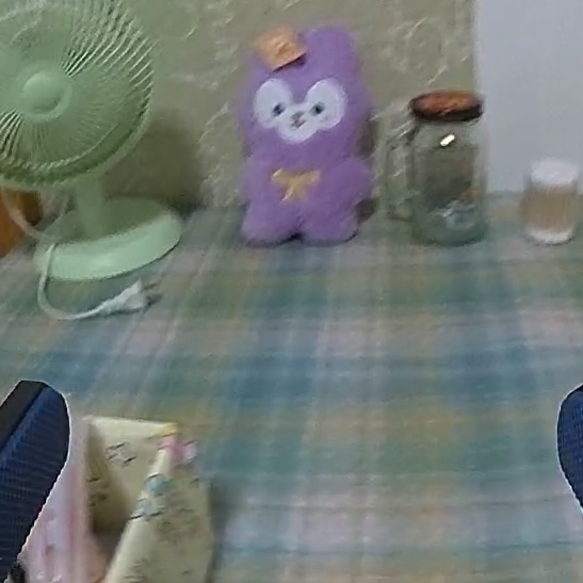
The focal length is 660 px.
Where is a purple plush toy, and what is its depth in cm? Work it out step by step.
Position in the image: (307, 109)
Edge pixels: (301, 32), (308, 240)
Apparent size = √((308 - 301)² + (240 - 32)²) = 208 px
Physical size ≈ 22.1 cm
Distance from the camera = focal length · physical size / apparent size = 660 · 22.1 / 208 = 70.1 cm
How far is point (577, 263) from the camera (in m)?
0.590
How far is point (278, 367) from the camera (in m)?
0.497
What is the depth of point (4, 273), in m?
0.677
